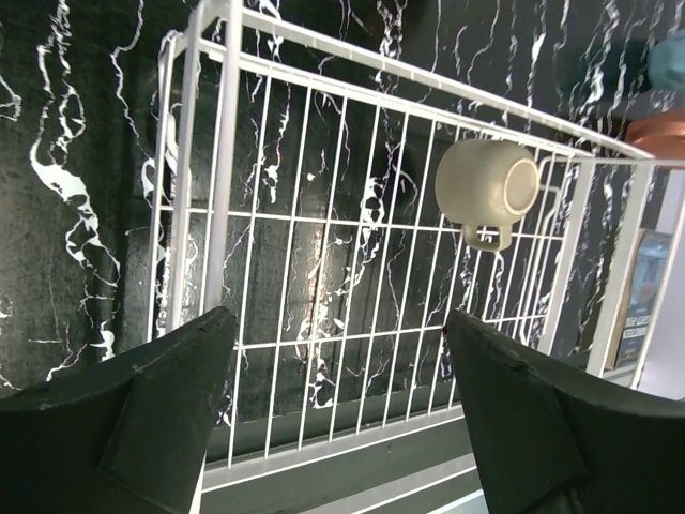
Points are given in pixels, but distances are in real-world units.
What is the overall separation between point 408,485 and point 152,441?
24.9cm

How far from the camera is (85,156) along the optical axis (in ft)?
0.771

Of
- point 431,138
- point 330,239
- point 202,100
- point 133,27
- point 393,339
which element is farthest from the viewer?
point 393,339

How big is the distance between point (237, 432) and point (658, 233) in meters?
0.653

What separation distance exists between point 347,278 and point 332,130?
4.73 inches

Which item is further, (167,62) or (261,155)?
(261,155)

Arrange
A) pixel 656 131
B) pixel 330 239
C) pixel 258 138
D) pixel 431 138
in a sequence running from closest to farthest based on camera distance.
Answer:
pixel 258 138 < pixel 330 239 < pixel 431 138 < pixel 656 131

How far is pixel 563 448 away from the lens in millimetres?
71

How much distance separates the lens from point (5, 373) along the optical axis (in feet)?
0.774

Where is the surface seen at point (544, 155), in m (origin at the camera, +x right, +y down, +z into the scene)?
(0.221, -0.116, 0.457)

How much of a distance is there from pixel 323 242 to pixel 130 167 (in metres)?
0.144

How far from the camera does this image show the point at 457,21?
1.175ft

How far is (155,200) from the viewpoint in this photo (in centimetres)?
26.0

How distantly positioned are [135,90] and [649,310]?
76.6 centimetres

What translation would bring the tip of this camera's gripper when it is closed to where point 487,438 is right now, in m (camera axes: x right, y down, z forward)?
(0.039, 0.026, -0.043)

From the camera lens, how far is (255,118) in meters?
0.282

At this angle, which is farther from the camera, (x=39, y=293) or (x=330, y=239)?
(x=330, y=239)

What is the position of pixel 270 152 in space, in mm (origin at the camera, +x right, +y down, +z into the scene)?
(-52, -76, 293)

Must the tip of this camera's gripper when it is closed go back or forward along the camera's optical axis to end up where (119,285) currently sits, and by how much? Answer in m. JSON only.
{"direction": "forward", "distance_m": 0.109}

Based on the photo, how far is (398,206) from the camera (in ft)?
1.195

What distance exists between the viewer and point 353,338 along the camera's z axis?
36.9cm

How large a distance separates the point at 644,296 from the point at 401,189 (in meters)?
0.514

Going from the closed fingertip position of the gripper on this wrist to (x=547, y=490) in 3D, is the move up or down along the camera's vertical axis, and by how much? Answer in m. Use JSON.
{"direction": "down", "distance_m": 0.023}

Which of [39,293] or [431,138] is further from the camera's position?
[431,138]

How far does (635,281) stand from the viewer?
1.998ft

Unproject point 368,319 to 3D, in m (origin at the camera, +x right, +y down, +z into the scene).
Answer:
(0.022, 0.052, 0.374)

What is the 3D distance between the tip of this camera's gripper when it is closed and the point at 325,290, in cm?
19.4
